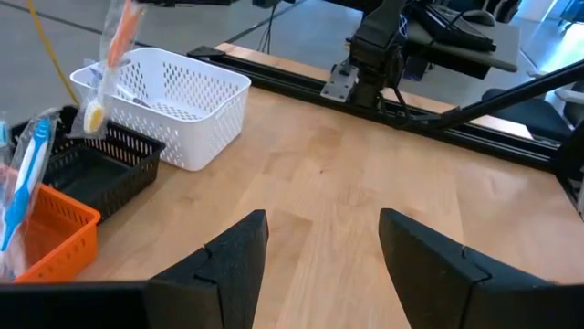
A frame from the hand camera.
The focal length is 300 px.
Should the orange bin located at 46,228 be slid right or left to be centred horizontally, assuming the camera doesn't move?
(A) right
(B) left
A
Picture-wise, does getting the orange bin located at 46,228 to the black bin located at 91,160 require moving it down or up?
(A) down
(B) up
B
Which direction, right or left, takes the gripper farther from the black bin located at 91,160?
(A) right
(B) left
A
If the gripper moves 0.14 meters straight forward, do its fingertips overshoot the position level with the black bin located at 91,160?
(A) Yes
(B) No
B
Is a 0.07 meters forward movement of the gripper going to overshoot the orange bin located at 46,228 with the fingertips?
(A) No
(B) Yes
A
